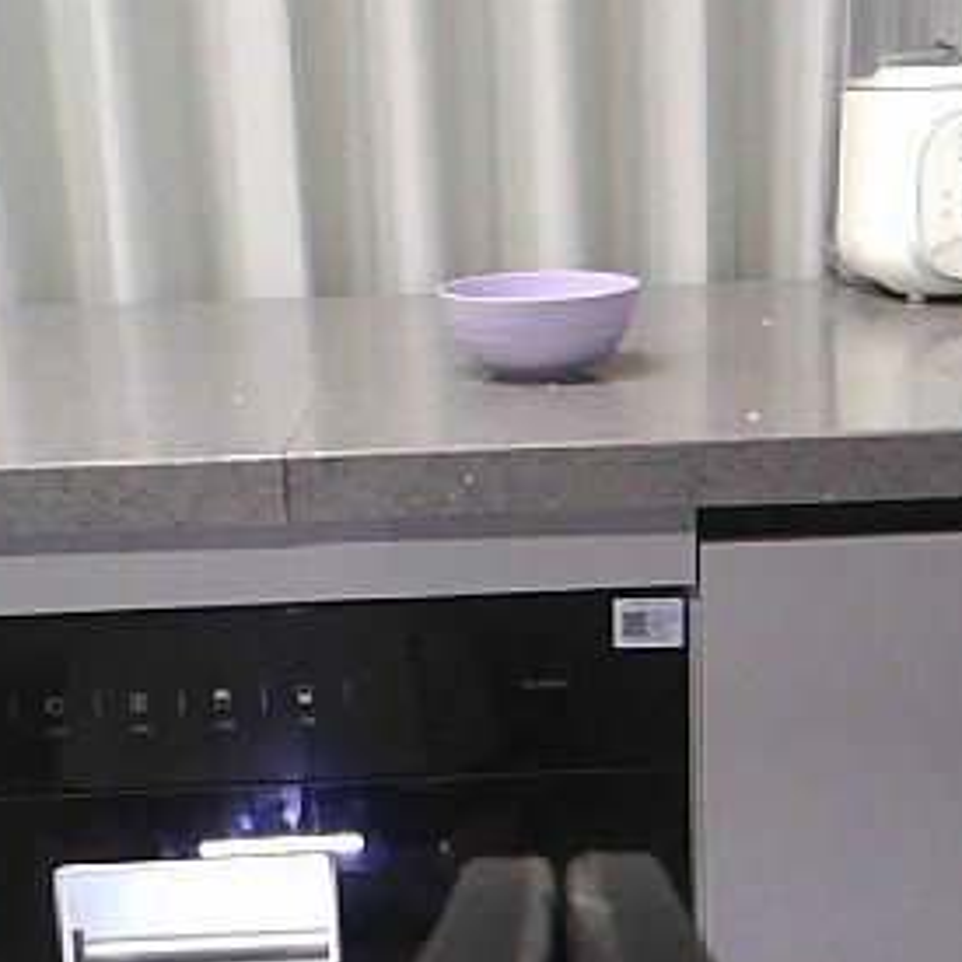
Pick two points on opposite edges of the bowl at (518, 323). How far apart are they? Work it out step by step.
Actual span ≈ 11.4 cm
Edges: (449, 323), (627, 323)
Span in pixels = 627 - 449 = 178 px
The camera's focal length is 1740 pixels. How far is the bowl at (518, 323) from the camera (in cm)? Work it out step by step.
Depth = focal length · actual span / span in pixels = 1740 · 11.4 / 178 = 111.4 cm
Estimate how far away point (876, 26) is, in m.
1.468
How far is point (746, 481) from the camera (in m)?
0.958
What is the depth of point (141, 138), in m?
1.537
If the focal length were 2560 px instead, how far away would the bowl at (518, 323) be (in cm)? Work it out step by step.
Depth = focal length · actual span / span in pixels = 2560 · 11.4 / 178 = 164.0 cm
